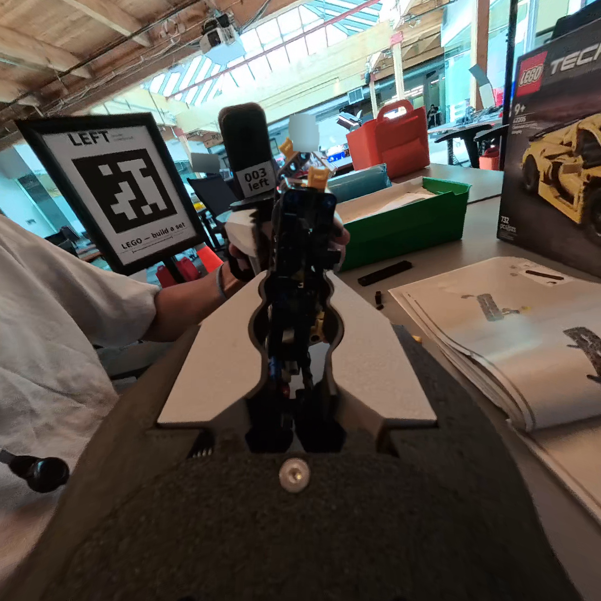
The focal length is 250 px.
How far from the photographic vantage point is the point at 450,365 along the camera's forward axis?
275mm

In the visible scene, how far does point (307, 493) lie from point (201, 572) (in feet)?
0.06

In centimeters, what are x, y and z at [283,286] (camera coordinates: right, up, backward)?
(-0.9, 0.7, -13.1)

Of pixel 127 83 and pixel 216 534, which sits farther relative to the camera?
pixel 127 83

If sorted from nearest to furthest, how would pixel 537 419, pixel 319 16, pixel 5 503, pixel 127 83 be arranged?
pixel 537 419
pixel 5 503
pixel 127 83
pixel 319 16

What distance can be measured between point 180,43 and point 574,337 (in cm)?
610.0

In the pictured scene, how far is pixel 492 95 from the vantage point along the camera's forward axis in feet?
8.67

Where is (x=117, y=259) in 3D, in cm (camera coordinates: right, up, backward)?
(-41.1, 9.2, -56.7)

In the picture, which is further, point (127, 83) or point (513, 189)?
point (127, 83)

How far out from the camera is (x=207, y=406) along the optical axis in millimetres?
66

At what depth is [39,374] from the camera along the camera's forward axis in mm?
271

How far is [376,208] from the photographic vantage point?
65.8 cm

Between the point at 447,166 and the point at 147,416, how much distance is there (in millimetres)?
1463

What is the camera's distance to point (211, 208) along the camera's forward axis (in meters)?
1.29

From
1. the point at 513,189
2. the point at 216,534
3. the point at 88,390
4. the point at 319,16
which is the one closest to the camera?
the point at 216,534

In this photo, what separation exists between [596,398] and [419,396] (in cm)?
21.8

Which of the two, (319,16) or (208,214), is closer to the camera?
(208,214)

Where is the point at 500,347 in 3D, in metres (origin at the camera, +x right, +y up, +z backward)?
(0.189, -0.044, -0.240)

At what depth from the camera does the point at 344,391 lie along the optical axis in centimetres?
7.0

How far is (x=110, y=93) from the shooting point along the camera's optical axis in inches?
175.56

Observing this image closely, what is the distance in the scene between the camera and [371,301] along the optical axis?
42.3cm

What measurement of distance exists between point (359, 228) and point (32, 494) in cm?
55.0

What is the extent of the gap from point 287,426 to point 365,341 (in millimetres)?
78
